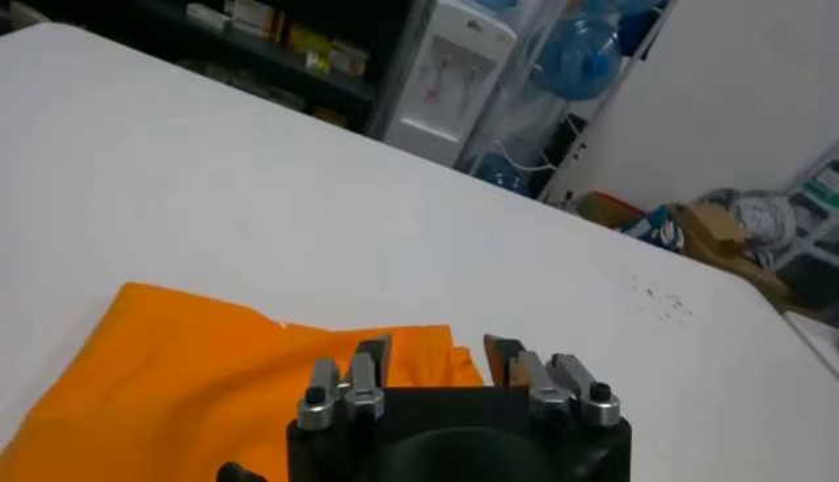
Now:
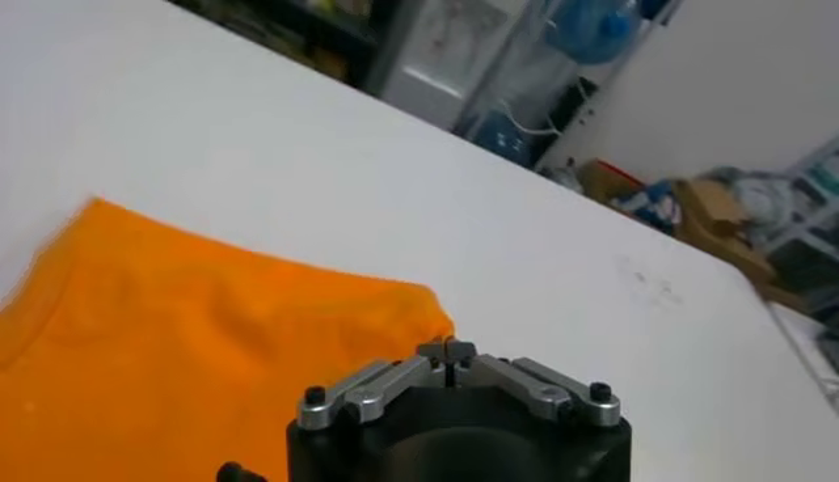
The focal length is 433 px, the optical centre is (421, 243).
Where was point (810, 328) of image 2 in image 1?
[829, 335]
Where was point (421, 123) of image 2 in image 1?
[423, 162]
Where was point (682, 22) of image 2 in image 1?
[659, 55]
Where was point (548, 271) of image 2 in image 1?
[557, 291]
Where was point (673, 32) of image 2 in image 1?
[652, 65]
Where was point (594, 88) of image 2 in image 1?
[584, 123]
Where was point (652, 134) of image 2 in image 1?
[645, 162]
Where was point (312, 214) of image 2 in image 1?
[327, 247]
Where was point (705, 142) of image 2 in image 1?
[699, 166]
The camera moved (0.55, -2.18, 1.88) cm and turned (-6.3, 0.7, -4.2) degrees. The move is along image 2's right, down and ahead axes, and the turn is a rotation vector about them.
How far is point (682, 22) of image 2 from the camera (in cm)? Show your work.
Same point in image 1: (659, 55)
Lens distortion: small
With the camera's turn undone = (659, 55) rotated by (6.3, -0.7, 4.2) degrees = (680, 16)
Parallax in y = 16 - 22 = -6 px, too small to triangulate
Estimated depth ≈ 171.7 cm
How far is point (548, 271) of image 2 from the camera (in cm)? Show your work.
Same point in image 1: (557, 291)
Lens distortion: small
With the camera's turn undone = (557, 291) rotated by (6.3, -0.7, 4.2) degrees = (548, 253)
Parallax in y = 253 - 271 = -18 px
Pixels from centre = 253 - 243 = 10 px
Depth = (focal length * move down - pixels from centre * move ahead) / parallax = (433 * (-2.18) - 10 * 1.88) / (-18) = (-943.94 - 18.8) / (-18) = -962.74 / (-18) = 53.5 cm
